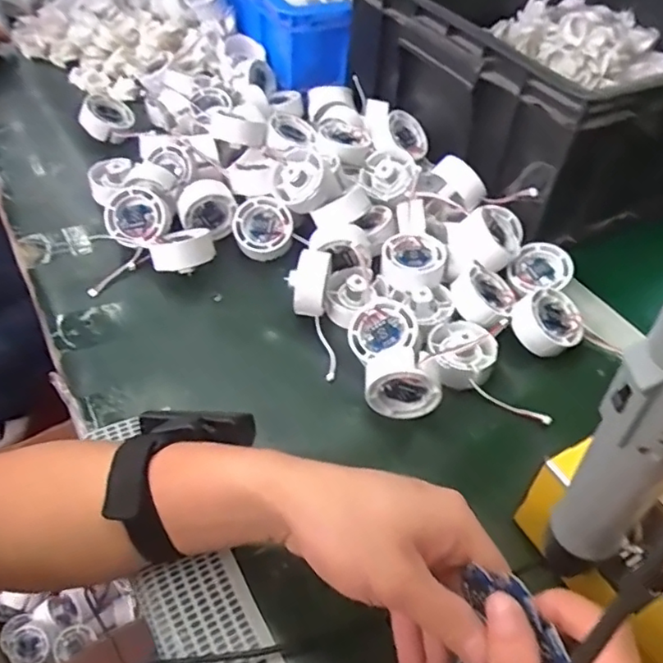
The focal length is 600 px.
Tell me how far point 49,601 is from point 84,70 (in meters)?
0.764

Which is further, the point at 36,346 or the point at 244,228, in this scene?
the point at 36,346

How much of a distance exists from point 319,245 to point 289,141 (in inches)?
6.43

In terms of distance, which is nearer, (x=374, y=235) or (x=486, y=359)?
(x=486, y=359)

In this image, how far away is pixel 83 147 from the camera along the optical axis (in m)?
0.773

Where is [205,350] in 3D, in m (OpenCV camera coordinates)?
(-0.104, 0.016, 0.493)

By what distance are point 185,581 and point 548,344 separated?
320mm

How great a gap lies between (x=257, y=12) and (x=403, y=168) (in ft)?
1.083

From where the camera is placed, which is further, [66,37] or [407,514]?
[66,37]

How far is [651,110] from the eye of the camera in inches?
20.30

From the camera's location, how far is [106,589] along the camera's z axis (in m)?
0.904

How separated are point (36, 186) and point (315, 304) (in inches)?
14.82

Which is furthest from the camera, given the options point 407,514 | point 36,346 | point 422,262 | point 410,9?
point 36,346

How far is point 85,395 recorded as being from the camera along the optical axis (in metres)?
0.458

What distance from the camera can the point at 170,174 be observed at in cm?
60.3

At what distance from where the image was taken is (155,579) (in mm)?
355

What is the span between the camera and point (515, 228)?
1.842 ft

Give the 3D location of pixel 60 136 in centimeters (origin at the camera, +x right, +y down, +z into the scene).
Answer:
(-36.3, -26.1, 79.7)

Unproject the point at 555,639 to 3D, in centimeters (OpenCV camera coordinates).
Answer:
(9.7, 13.4, 25.9)

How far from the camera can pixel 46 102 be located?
773mm

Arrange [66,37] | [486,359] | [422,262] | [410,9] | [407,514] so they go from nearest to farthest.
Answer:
[407,514], [486,359], [422,262], [410,9], [66,37]

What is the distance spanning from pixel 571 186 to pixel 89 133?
56.4 centimetres

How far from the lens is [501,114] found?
53.2 cm
